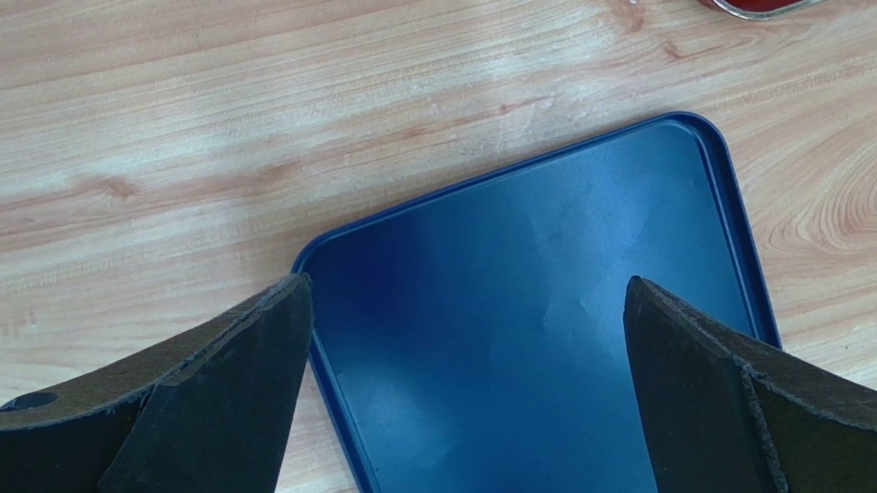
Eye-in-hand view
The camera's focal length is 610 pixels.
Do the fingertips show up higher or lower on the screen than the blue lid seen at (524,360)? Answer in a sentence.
The fingertips are higher in the picture.
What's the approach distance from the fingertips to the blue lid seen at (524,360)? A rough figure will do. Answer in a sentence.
Along where the gripper points, the separation between its tips and the blue lid seen at (524,360) is 4 cm.
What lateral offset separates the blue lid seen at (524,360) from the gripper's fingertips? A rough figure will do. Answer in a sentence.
Relative to the jaws, the side-to-side position of the blue lid seen at (524,360) is 2 cm right.
